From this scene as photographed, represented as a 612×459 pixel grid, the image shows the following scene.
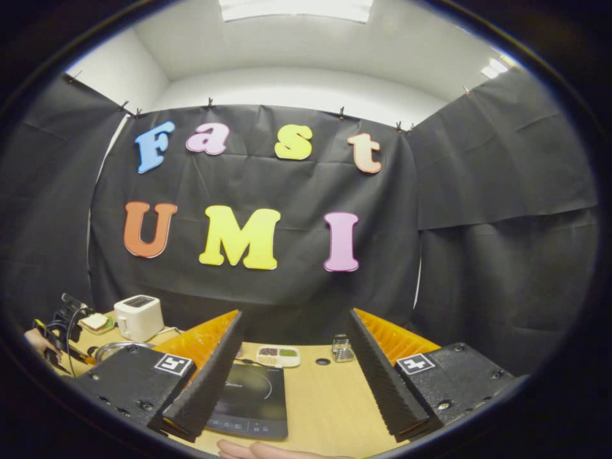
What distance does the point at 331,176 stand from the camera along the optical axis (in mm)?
1001

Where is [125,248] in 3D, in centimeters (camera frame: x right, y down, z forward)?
(-85.1, 9.5, 68.1)

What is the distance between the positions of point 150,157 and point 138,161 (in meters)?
0.084

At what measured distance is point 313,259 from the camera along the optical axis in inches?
36.43

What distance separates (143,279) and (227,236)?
497 millimetres

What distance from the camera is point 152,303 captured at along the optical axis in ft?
1.939

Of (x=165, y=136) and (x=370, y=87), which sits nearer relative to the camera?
(x=165, y=136)

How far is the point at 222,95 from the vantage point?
41.20 inches

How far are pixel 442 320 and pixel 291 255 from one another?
79.9 cm

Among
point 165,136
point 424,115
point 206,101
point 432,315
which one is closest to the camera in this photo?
point 432,315

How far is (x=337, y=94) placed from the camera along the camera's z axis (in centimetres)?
126.5

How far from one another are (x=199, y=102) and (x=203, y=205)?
2.921ft

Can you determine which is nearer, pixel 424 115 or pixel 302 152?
pixel 302 152

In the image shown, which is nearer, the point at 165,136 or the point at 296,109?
the point at 165,136

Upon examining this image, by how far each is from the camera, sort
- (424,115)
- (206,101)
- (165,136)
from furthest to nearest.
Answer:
1. (424,115)
2. (206,101)
3. (165,136)

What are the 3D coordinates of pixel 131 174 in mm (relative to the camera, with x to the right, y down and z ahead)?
(-938, -349, 768)

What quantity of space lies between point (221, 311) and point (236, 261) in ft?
0.941

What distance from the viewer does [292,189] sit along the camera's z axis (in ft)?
3.226

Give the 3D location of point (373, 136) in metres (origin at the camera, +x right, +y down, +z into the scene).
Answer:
(0.421, -0.641, 1.085)

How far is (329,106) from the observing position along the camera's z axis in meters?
1.150

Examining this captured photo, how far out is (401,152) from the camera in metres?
1.062

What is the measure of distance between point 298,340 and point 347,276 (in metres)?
0.426

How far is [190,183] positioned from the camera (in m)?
0.874
